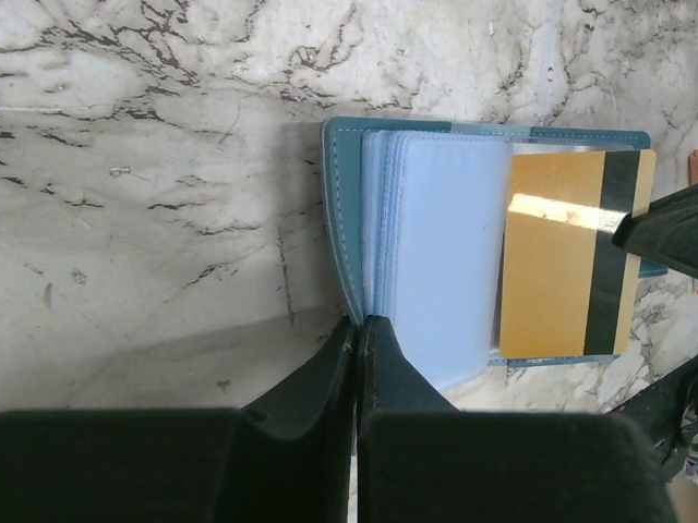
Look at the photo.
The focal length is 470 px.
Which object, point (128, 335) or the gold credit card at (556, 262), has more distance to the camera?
the gold credit card at (556, 262)
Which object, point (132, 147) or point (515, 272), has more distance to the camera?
point (515, 272)
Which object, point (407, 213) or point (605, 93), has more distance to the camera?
point (605, 93)
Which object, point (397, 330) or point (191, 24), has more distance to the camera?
point (397, 330)
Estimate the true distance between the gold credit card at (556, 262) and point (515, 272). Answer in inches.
about 0.6 inches
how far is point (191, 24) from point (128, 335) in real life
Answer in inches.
about 3.1 inches
